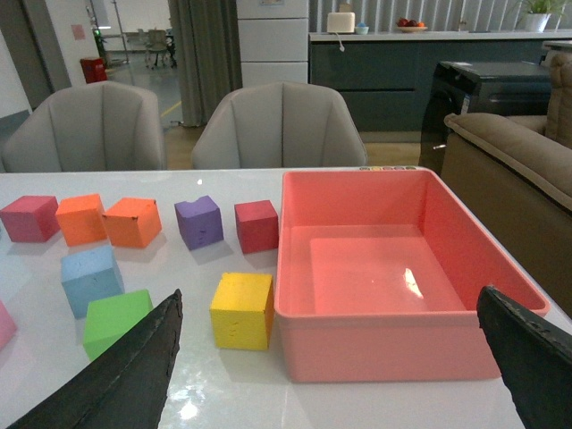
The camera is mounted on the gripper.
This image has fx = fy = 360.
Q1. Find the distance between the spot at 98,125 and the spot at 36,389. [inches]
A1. About 35.8 inches.

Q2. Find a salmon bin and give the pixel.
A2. 384,353

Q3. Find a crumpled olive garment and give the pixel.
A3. Crumpled olive garment not visible.

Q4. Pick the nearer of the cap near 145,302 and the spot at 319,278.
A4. No cap visible.

